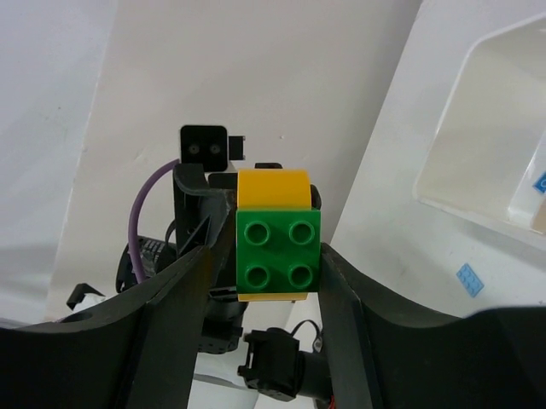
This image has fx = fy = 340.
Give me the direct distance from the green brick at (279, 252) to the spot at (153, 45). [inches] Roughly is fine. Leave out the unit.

26

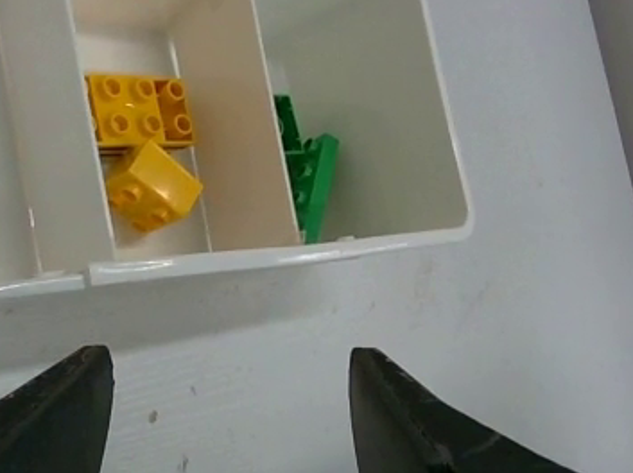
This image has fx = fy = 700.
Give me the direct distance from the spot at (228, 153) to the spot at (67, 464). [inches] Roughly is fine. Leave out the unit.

9

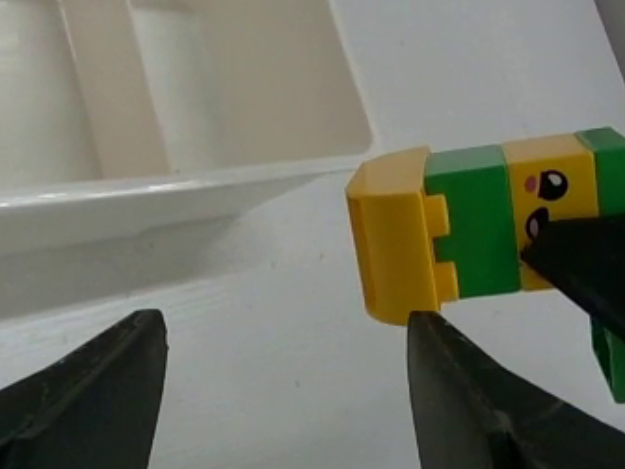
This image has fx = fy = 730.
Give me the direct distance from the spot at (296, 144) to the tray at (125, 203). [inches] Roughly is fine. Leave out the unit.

5

